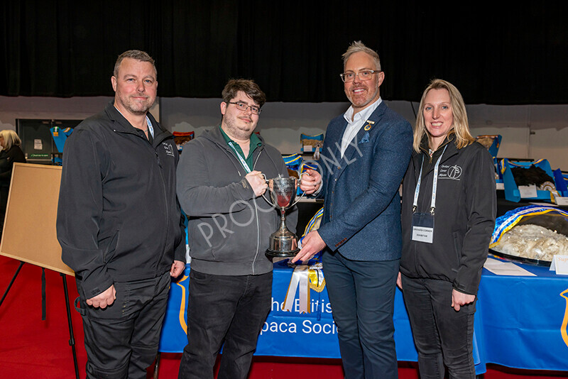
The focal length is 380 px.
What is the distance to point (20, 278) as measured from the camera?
4.53m

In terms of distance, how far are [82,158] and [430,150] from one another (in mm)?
1576

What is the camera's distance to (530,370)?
2.45 m

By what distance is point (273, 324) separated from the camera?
228 centimetres

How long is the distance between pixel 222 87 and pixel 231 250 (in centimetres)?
575

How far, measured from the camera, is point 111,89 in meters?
6.97

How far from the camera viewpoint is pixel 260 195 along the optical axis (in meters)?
1.68

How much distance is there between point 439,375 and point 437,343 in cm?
16

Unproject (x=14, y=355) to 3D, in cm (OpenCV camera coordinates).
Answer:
(-193, 119, 269)

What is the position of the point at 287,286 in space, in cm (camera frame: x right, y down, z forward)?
(2, 58, 226)

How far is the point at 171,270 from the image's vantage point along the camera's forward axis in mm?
2016

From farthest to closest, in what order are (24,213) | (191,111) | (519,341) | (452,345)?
(191,111) → (24,213) → (519,341) → (452,345)

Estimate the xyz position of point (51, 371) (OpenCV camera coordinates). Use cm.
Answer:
(-154, 121, 250)

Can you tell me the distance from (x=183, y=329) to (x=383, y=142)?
162 cm

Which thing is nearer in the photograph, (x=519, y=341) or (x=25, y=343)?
(x=519, y=341)

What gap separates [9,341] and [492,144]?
5580 millimetres

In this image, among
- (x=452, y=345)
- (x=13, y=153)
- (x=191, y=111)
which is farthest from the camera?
(x=191, y=111)

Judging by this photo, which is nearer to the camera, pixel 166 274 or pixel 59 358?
pixel 166 274

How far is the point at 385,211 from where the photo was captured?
1.78 m

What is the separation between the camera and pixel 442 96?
1.79 metres

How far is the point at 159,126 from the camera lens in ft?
6.22

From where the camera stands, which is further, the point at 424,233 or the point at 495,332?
the point at 495,332

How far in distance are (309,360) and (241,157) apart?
5.34 ft
